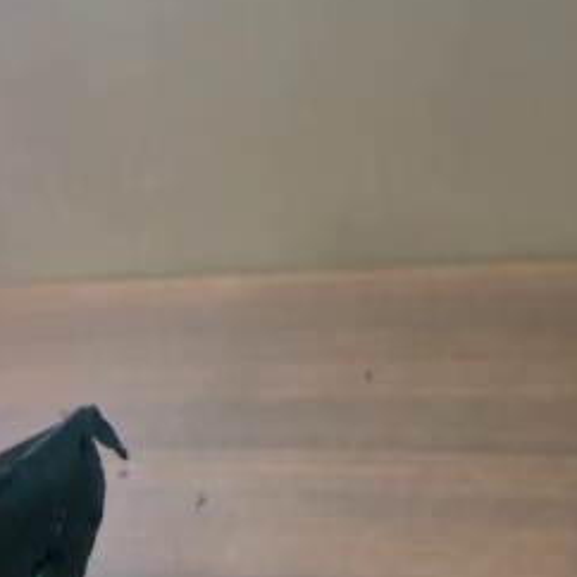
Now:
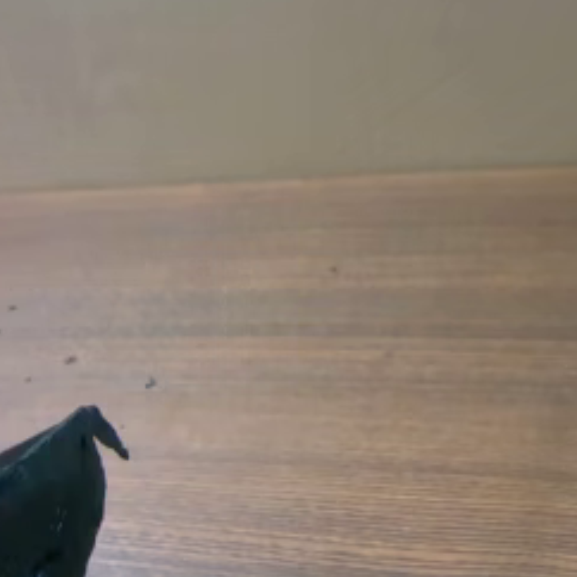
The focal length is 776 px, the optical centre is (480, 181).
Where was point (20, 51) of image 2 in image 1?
[60, 151]
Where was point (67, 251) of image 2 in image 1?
[109, 350]
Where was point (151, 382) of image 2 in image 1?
[200, 500]
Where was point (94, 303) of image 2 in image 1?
[139, 411]
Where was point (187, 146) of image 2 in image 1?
[219, 239]
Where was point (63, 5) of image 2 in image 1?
[101, 110]
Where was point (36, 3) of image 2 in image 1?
[76, 108]
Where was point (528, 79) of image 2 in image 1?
[548, 178]
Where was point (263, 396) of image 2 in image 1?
[307, 517]
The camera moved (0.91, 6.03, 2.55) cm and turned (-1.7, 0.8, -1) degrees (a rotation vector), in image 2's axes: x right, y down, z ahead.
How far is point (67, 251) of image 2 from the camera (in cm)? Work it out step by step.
In image 1: (109, 350)
Lens distortion: small
With the camera's turn undone = (109, 350) rotated by (1.7, -0.8, 1) degrees = (95, 321)
Disparity in y = 321 - 251 = 70 px
Pixels from centre = 321 - 181 = 140 px
Depth = (focal length * move down - pixels from centre * move ahead) / disparity = (776 * 6.03 - 140 * 2.55) / 70 = (4679.28 - 357) / 70 = 4322.28 / 70 = 61.7 cm
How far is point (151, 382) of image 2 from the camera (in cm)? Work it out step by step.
In image 1: (200, 500)
Lens distortion: small
With the camera's turn undone = (200, 500) rotated by (1.7, -0.8, 1) degrees = (186, 470)
Disparity in y = 470 - 382 = 88 px
Pixels from centre = 470 - 181 = 289 px
Depth = (focal length * move down - pixels from centre * move ahead) / disparity = (776 * 6.03 - 289 * 2.55) / 88 = (4679.28 - 736.95) / 88 = 3942.33 / 88 = 44.8 cm
